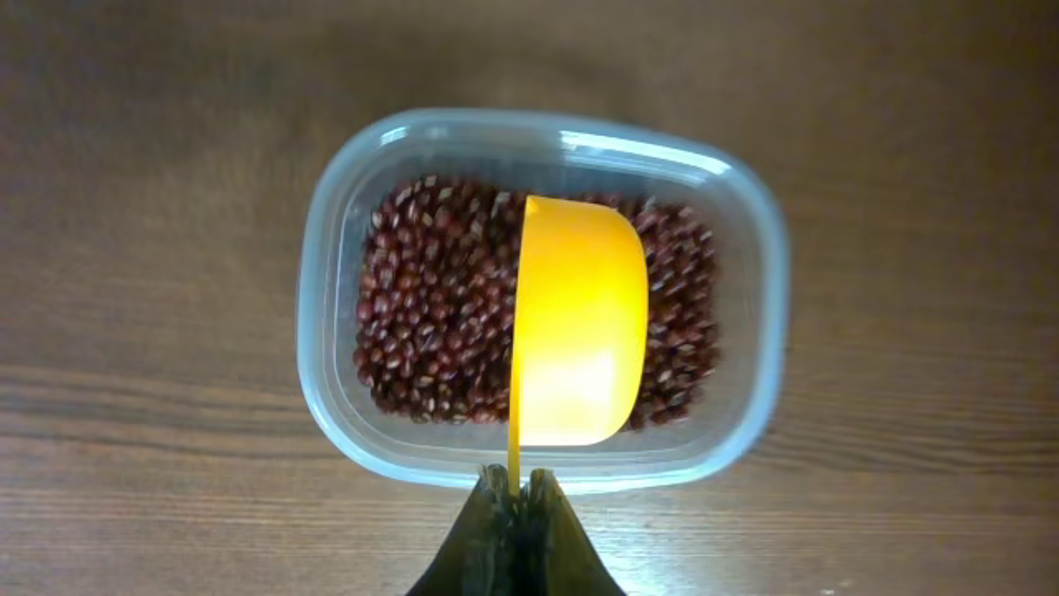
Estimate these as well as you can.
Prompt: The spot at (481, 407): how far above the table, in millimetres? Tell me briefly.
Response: Measured up from the table, the spot at (481, 407) is at 41 millimeters.

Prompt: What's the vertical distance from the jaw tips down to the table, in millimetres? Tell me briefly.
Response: The fingertips are 148 millimeters off the table.

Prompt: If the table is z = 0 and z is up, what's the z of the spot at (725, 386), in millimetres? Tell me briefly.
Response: The spot at (725, 386) is 61 millimeters above the table.

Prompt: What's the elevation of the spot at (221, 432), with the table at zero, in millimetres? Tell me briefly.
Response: Measured up from the table, the spot at (221, 432) is at 0 millimeters.

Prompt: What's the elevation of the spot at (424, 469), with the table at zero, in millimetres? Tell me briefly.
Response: Relative to the table, the height of the spot at (424, 469) is 73 millimeters.

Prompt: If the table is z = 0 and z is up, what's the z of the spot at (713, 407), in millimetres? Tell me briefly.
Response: Relative to the table, the height of the spot at (713, 407) is 60 millimeters.

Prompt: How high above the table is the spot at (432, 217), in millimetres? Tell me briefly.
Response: Relative to the table, the height of the spot at (432, 217) is 47 millimeters.

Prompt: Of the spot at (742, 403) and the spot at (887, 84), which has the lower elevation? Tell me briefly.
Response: Of the spot at (742, 403) and the spot at (887, 84), the spot at (887, 84) is lower.

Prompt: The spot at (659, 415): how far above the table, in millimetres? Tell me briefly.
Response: Measured up from the table, the spot at (659, 415) is at 48 millimeters.

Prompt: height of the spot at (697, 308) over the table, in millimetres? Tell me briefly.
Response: Measured up from the table, the spot at (697, 308) is at 48 millimeters.

